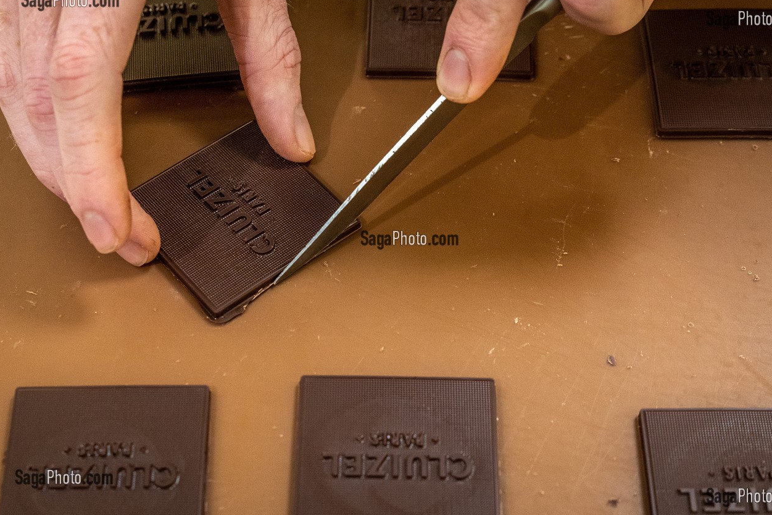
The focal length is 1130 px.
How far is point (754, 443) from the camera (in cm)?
35.0
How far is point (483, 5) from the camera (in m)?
0.32
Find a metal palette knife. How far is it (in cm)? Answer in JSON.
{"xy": [423, 133], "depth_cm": 35.6}
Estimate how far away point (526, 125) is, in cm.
40.1
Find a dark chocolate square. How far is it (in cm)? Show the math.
Location: (234, 218)
Edge pixels: (167, 265), (305, 168)
Span in pixels = √((305 - 167)² + (265 - 168)²) = 169 px
Actual span ≈ 5.7 cm
Depth = focal length · actual span / span in pixels = 1130 · 5.7 / 169 = 38.1 cm
